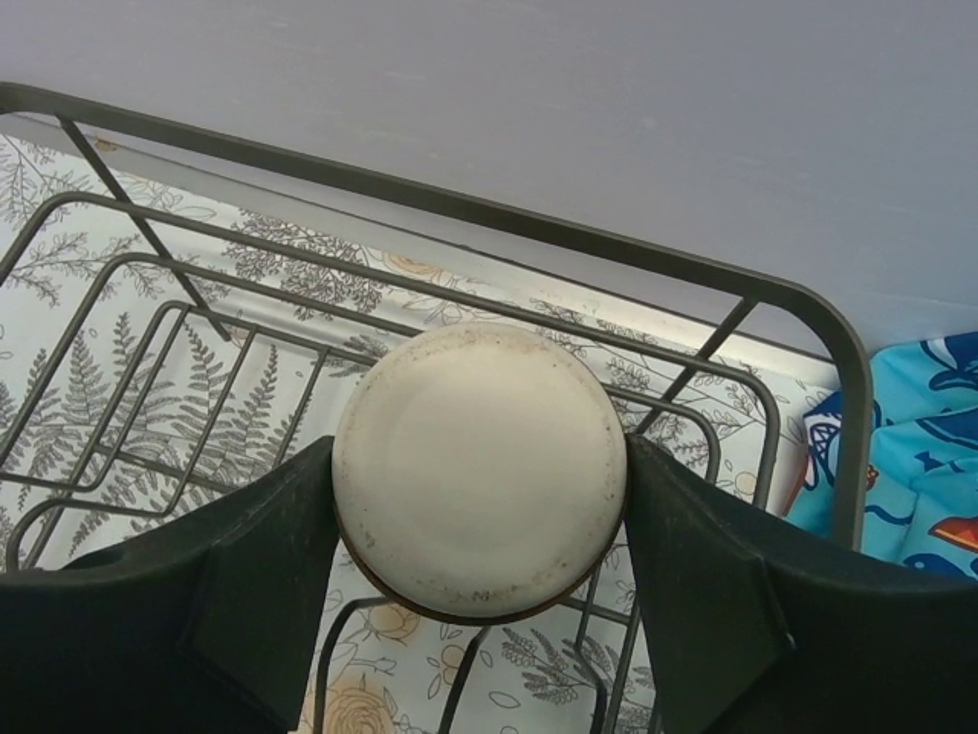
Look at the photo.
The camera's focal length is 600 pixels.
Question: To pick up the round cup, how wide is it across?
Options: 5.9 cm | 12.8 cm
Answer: 5.9 cm

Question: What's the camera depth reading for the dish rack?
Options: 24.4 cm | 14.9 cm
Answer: 14.9 cm

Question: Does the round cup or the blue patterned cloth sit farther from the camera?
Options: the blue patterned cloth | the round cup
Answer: the blue patterned cloth

